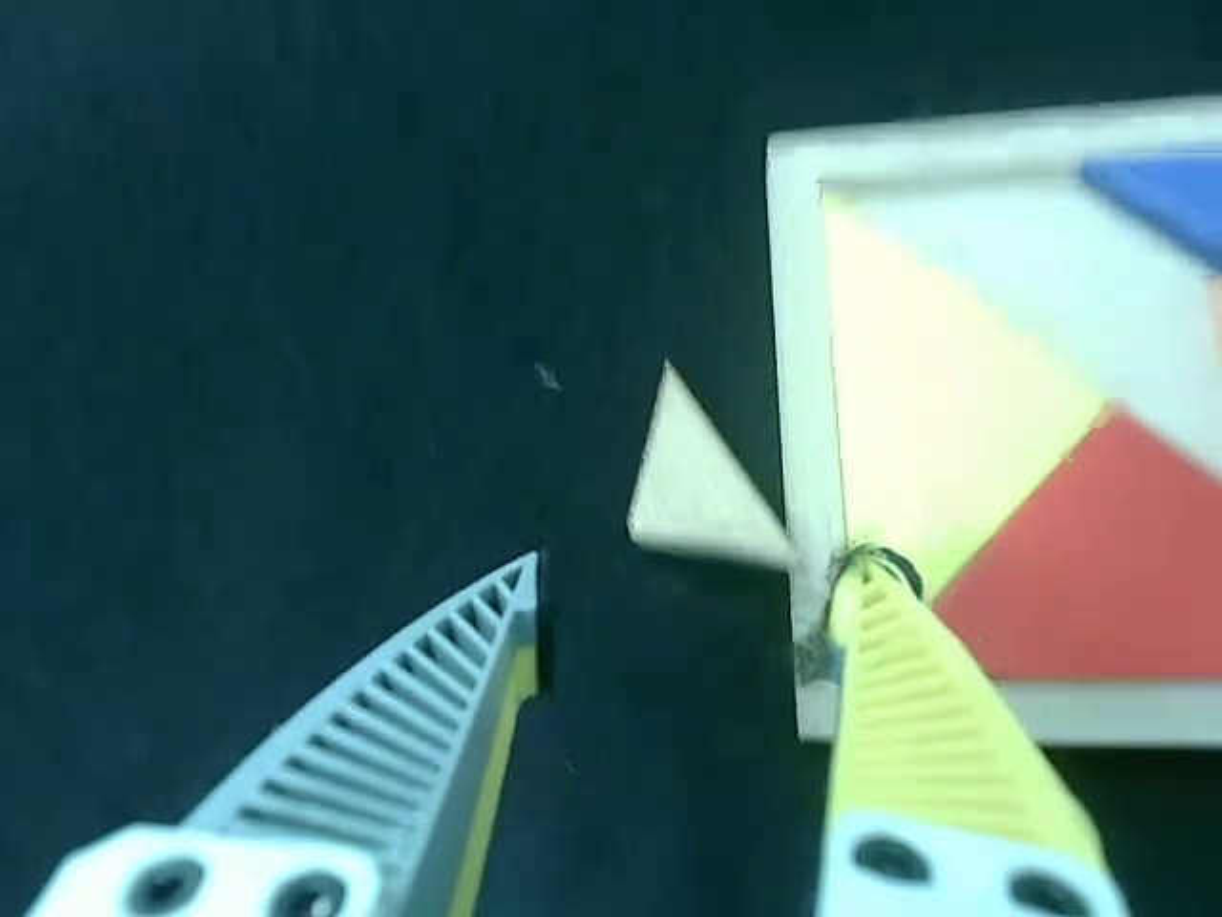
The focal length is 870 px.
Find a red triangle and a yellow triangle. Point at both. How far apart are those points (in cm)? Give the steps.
Red triangle: at (1093, 587), depth ~ 15.2 cm
Yellow triangle: at (697, 505), depth ~ 17.0 cm
Difference in the image plane ~ 6.8 cm
Depth difference = 17.0 - 15.2 = 1.8 cm
Total distance = sqrt(difference in the image plane**2 + depth difference**2) = sqrt(6.8**2 + 1.8**2) = 7.0 cm
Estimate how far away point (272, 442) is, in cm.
19.5
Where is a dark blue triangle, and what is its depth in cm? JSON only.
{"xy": [1169, 190], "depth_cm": 17.6}
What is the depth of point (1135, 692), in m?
0.146
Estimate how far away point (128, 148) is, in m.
0.232
